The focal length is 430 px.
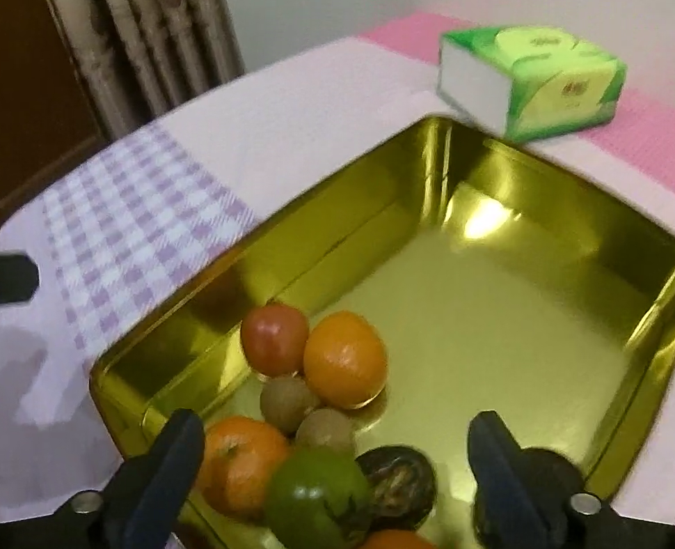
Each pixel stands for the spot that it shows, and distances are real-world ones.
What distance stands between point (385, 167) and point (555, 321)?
0.408 feet

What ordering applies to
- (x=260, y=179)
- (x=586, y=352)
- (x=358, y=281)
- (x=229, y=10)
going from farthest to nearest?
(x=229, y=10) > (x=260, y=179) > (x=358, y=281) > (x=586, y=352)

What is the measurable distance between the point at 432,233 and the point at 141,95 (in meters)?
1.035

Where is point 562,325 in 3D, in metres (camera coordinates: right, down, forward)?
(0.115, 0.024, 0.196)

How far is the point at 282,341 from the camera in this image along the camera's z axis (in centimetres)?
18.4

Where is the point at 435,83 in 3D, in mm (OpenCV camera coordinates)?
(91, -180, 367)

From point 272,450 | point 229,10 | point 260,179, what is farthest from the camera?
point 229,10

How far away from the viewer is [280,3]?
772 mm

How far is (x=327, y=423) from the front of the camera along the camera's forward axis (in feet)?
0.527

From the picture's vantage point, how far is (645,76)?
329 millimetres

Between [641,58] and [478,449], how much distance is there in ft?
1.475

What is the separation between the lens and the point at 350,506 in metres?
0.119

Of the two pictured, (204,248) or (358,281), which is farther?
(204,248)

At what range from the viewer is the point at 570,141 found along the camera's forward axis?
30.0cm

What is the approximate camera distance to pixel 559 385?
0.582 ft

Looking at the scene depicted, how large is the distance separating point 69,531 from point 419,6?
0.662m

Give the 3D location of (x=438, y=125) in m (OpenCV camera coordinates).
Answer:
(0.060, -0.090, 0.242)

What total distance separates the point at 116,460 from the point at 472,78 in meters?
0.344

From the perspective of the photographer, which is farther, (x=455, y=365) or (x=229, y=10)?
(x=229, y=10)

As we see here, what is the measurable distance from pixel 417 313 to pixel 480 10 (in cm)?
45.6

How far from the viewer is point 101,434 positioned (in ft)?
0.616

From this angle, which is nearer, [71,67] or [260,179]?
[260,179]

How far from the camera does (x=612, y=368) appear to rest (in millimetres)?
177
